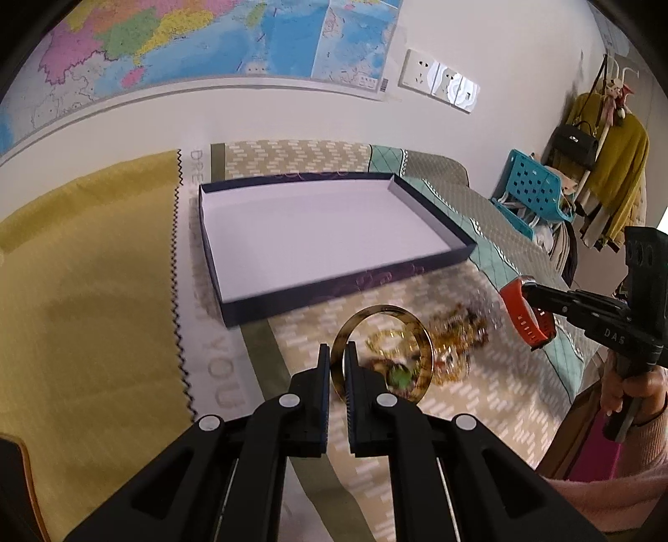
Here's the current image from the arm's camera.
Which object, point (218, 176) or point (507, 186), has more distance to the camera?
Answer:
Point (507, 186).
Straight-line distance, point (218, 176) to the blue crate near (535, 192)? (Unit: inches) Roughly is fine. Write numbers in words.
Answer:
Thirty-seven inches.
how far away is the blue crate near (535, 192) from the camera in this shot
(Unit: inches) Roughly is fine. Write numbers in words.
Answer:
Twenty-five inches.
